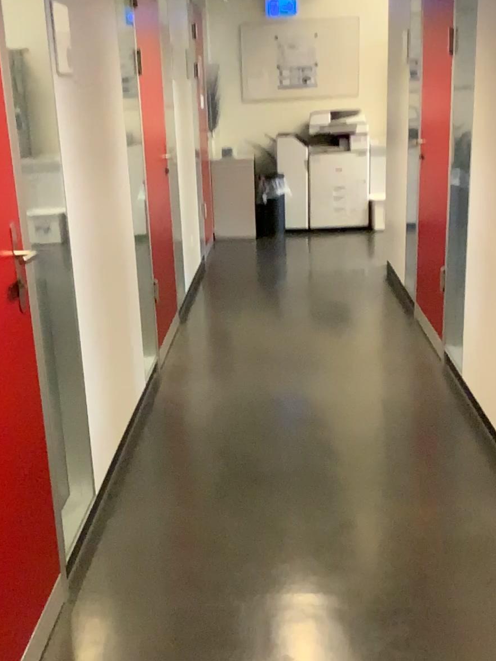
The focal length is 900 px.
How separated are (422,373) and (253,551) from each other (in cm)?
185

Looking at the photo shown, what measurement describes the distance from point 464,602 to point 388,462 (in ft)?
3.21

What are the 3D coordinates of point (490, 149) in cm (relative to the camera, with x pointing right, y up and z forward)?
(95, 71, 365)

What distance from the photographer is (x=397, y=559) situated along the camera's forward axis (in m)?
2.78

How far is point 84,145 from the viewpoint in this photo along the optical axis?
318cm

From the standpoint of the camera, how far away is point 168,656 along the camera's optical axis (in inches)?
91.8

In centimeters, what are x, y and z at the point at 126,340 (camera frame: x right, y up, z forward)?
(-54, -4, 395)

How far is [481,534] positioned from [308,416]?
122 centimetres

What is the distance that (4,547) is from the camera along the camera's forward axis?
2.11m

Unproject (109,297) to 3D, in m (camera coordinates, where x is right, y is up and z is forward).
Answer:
(-0.54, 0.13, 3.50)

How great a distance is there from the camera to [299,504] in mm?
3174

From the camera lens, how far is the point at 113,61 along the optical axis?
3865 mm

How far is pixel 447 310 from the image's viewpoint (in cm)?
444

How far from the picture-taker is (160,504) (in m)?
3.23

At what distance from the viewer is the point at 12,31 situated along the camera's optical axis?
256 cm
